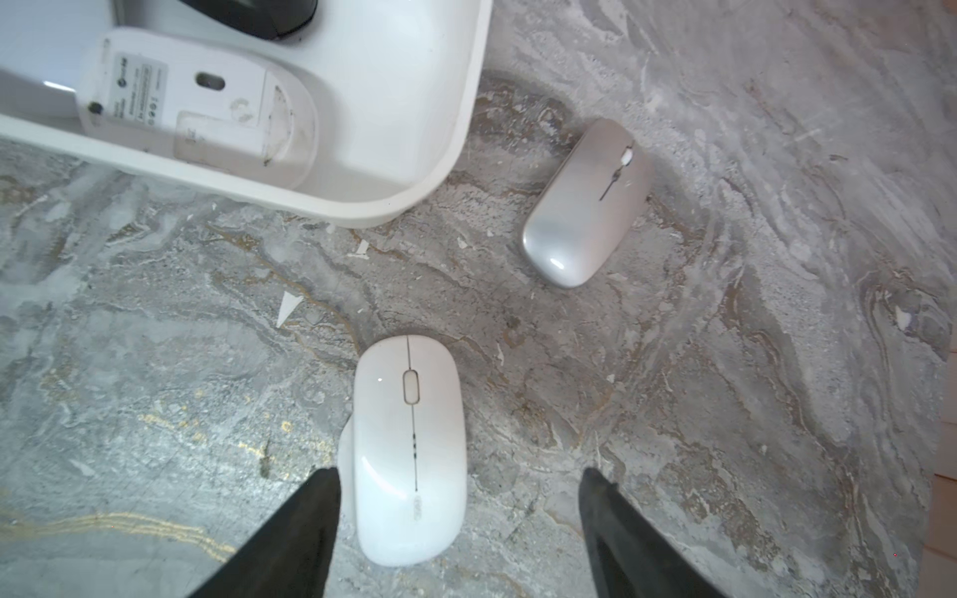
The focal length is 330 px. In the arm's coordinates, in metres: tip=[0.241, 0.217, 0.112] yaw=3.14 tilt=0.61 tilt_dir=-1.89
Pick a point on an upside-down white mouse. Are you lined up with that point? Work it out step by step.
Upside-down white mouse: at (198, 103)
Spot straight below the gripper: (428, 419)
Gap right in the picture ≈ -0.106 m
Gap up in the picture ≈ 0.134 m
Picture right, in the arm's axes = (cos(yaw), sin(yaw)) = (cos(3.14), sin(3.14)) = (-1.000, 0.002)
Picture up, in the arm's axes = (-sin(yaw), cos(yaw)) = (-0.002, -1.000)
Move = gap right × picture right + gap up × picture up = -0.106 × (-1.000, 0.002) + 0.134 × (-0.002, -1.000) = (0.106, -0.134) m
Goal = tip + move = (0.241, 0.217) + (0.106, -0.134) = (0.347, 0.083) m
Length of the move = √(0.106² + (-0.134)²) = 0.171 m
Lined up (within 0.02 m)? 0.171 ≥ 0.02, so no
